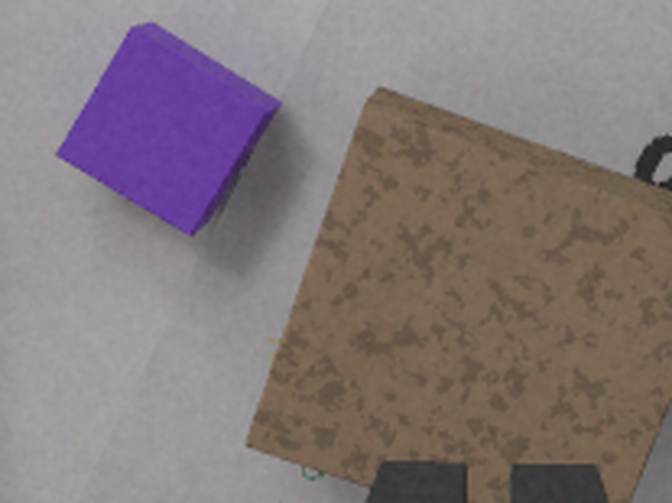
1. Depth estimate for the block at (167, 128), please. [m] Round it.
0.25 meters.
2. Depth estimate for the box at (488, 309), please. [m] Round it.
0.23 meters.
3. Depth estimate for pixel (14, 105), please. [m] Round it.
0.27 meters.
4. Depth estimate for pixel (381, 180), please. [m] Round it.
0.23 meters.
